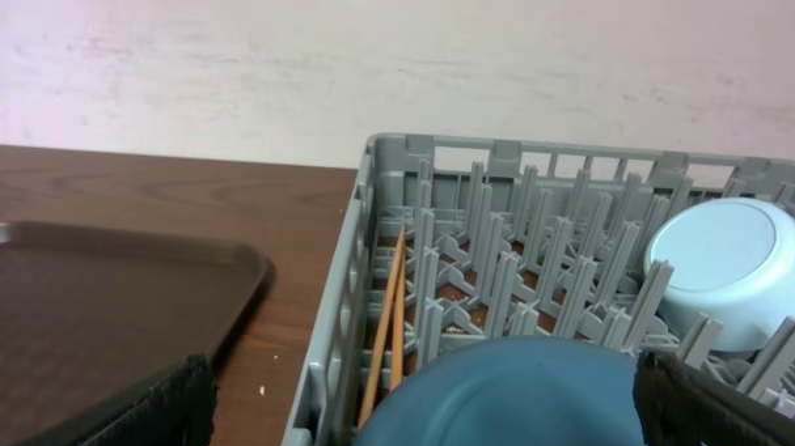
the white cup at [755, 276] camera depth (cm):
27.4
the white cup at [755, 276] lateral offset (cm):
right by 22.0
